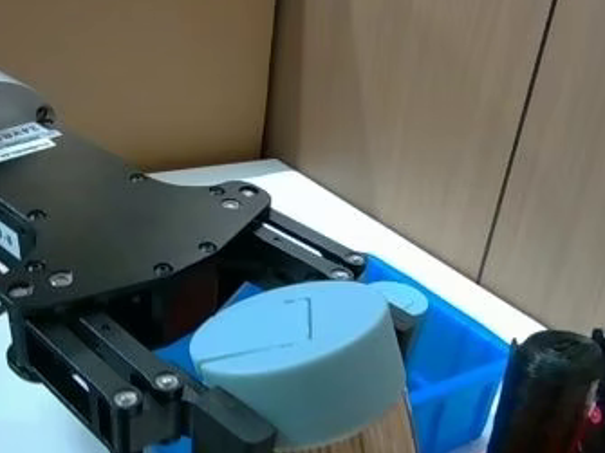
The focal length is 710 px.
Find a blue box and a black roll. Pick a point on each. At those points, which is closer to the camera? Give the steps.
Blue box: at (466, 385), depth ≈ 45.4 cm
Black roll: at (555, 367), depth ≈ 31.3 cm
Depths: 31.3 < 45.4
Answer: black roll
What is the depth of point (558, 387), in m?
0.314
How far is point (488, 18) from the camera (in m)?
0.647
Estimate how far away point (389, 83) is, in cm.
76.5
